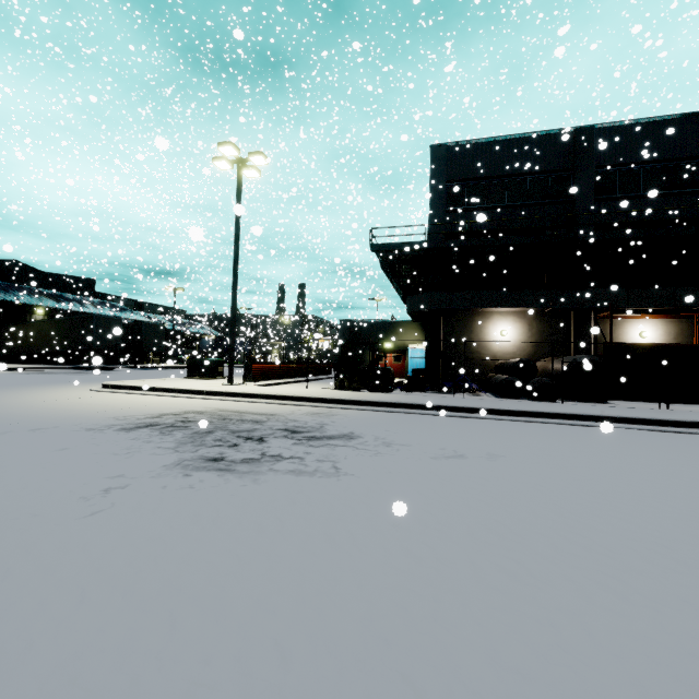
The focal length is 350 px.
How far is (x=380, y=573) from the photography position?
2.40 m

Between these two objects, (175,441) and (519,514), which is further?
(175,441)

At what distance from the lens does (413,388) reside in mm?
17953

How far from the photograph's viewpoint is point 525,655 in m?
1.75

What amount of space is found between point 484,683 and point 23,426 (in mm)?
8518

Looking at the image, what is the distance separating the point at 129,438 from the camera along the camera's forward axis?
6.00m

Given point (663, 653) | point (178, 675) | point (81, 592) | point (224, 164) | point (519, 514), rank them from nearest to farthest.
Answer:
point (178, 675) → point (663, 653) → point (81, 592) → point (519, 514) → point (224, 164)

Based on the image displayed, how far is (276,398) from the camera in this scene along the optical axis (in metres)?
11.7

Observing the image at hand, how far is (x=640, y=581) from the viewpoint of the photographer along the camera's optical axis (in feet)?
7.93

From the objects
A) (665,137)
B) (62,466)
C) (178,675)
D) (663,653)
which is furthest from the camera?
(665,137)

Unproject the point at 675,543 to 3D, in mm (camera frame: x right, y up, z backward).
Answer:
(2767, -1646, -2967)

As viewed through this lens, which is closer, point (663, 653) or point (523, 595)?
point (663, 653)

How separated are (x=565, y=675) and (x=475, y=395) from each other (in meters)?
14.8

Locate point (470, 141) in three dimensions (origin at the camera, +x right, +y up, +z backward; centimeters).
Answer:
(737, 1271, -2134)

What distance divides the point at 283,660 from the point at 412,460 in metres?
3.75

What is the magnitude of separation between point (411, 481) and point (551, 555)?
70.4 inches

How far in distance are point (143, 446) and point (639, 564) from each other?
20.2 feet

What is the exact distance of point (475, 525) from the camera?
10.4 feet

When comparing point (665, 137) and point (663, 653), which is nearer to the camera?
point (663, 653)

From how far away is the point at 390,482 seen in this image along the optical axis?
13.8 feet

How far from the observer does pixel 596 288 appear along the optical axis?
59.7ft

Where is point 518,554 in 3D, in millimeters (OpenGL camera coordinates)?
(1306, -1585, -2705)

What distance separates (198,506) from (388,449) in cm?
329
